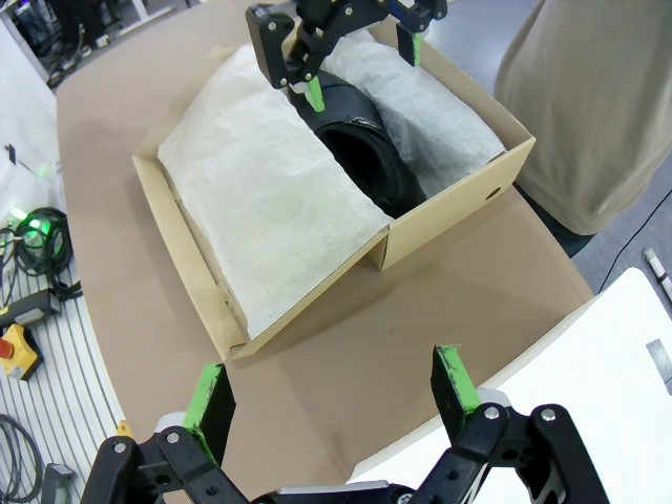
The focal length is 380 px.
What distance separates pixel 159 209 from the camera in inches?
17.90

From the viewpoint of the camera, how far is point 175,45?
646mm

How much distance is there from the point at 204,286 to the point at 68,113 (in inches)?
21.45

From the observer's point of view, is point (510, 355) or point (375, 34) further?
point (375, 34)

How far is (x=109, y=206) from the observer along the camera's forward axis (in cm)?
50.8

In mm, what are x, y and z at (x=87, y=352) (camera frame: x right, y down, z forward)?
(-440, 164, 560)

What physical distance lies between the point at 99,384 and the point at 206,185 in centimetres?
39.5

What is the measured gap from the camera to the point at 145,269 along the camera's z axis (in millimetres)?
466

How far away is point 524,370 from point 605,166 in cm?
40.5

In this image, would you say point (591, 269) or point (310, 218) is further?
point (591, 269)

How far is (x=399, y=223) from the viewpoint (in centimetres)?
34.3

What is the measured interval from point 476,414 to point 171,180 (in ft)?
1.713

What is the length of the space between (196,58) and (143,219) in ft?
1.146

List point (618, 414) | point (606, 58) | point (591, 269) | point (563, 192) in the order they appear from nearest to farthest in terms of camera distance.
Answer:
1. point (618, 414)
2. point (606, 58)
3. point (563, 192)
4. point (591, 269)

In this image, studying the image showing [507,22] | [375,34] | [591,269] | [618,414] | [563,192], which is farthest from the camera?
[507,22]

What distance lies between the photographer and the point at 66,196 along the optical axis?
0.524m

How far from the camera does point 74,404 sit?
524 mm

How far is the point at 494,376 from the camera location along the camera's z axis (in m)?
0.377

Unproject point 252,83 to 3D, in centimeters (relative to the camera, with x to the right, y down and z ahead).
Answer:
(-10.0, -21.0, 41.4)

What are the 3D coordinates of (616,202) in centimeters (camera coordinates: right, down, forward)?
(46.4, -9.5, 50.6)

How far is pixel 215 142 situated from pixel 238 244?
136 mm

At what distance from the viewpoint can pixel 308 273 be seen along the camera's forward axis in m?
0.373
